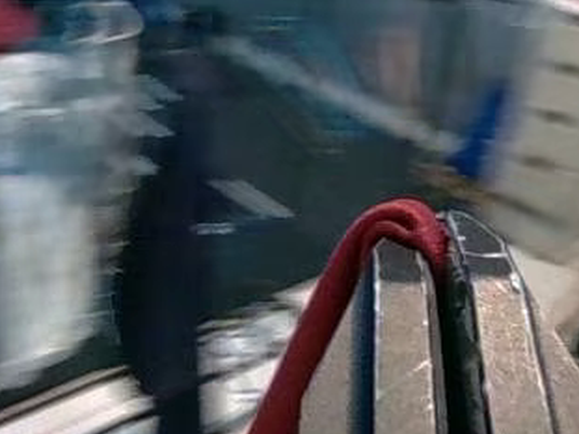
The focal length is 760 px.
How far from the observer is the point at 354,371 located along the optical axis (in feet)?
0.251

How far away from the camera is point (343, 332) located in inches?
3.20

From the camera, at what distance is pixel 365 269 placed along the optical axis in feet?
0.294

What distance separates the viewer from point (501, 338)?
0.253 feet

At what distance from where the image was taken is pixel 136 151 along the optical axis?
0.829 meters

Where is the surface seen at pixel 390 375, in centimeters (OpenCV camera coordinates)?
(1.0, 1.5, 7.5)

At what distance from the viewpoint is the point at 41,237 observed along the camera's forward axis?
70.7 centimetres

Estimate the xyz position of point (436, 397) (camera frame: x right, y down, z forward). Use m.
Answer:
(0.014, 0.017, 0.072)

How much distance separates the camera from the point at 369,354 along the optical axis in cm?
7.7

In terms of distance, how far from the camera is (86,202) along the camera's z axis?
0.782 m

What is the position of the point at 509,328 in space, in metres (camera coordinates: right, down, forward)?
(0.023, 0.012, 0.078)

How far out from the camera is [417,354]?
0.251 ft
